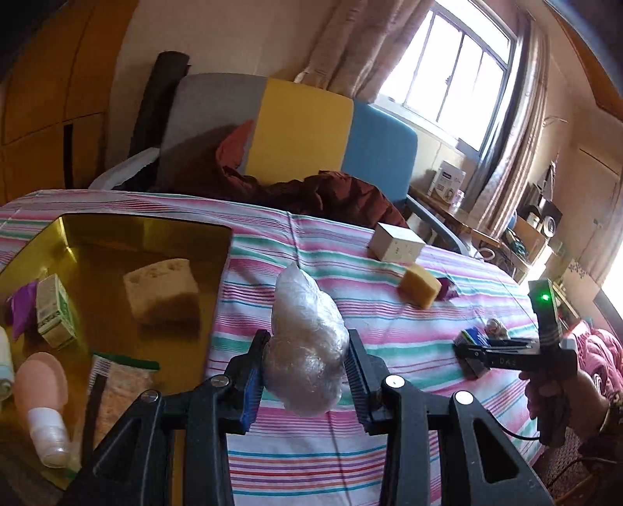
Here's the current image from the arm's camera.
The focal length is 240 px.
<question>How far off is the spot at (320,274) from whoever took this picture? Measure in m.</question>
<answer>0.327 meters.</answer>
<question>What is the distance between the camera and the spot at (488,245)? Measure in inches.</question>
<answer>45.0 inches.</answer>
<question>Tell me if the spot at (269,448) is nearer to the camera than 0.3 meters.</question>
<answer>Yes.</answer>
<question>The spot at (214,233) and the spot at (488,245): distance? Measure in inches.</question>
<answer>59.3 inches.</answer>
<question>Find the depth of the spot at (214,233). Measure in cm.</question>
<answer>25.2 centimeters.</answer>
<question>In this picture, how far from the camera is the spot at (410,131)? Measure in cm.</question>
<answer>93.6 centimeters.</answer>
